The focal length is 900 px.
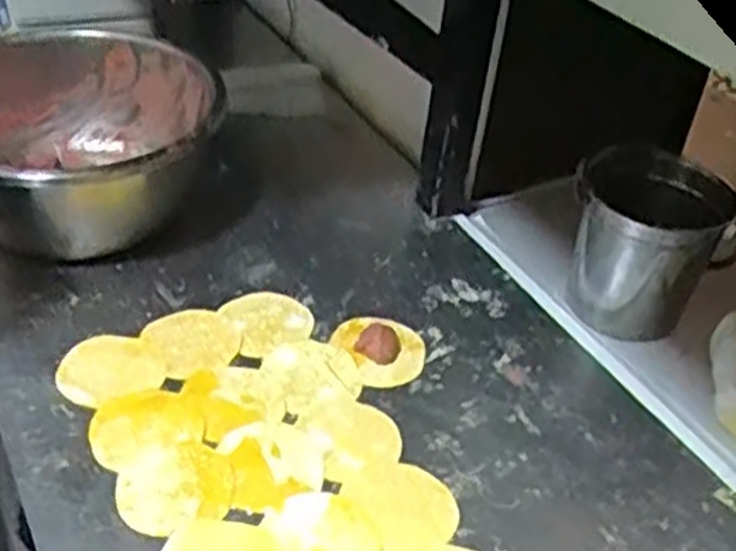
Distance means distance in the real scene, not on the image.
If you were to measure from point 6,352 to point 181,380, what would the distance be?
145 millimetres

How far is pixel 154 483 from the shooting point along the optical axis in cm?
63.5

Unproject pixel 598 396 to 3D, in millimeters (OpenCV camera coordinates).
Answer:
(190, 100, 745)

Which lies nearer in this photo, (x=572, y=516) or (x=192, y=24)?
(x=572, y=516)

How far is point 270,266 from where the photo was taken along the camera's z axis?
83.7 centimetres

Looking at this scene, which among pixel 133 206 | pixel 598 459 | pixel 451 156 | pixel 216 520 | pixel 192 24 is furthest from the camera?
pixel 192 24

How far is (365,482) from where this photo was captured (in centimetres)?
65.2

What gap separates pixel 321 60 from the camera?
44.13 inches

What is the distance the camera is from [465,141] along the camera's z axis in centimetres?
88.5

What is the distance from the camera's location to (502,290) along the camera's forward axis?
85.1 centimetres

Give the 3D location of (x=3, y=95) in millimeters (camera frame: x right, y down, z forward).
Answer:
(-369, -183, 900)

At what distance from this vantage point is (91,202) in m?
0.75

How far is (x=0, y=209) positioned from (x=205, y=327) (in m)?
0.21

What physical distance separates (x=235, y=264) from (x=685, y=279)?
402 mm

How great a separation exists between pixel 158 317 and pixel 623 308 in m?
0.42

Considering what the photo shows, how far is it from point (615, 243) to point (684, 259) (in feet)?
0.19

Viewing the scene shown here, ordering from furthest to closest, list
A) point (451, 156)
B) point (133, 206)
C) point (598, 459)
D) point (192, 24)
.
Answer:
point (192, 24), point (451, 156), point (133, 206), point (598, 459)

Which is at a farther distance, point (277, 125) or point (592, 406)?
point (277, 125)

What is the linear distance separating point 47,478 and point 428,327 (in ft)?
1.12

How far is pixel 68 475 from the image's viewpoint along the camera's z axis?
63.2cm

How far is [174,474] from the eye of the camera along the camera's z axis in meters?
0.64

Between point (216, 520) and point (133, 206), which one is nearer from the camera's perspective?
point (216, 520)

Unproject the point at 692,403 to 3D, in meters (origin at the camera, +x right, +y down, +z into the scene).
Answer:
(0.272, 0.107, 0.757)
